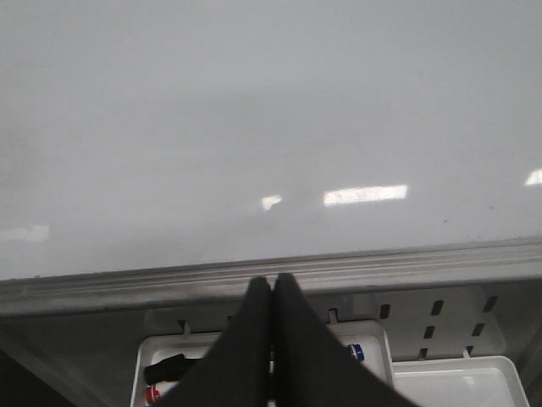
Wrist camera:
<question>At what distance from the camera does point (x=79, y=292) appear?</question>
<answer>About 0.211m.</answer>
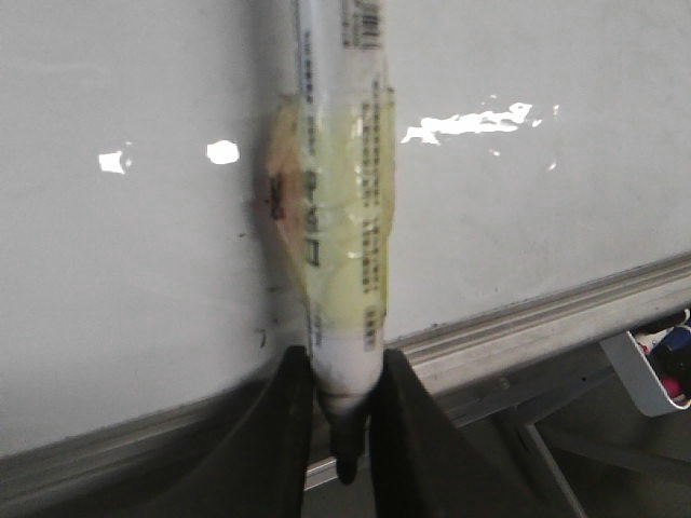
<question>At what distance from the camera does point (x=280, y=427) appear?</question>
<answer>About 0.081m.</answer>
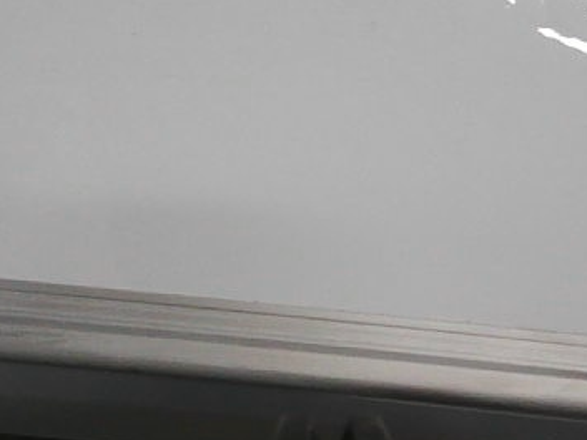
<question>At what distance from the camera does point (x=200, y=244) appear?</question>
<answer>About 0.214m.</answer>
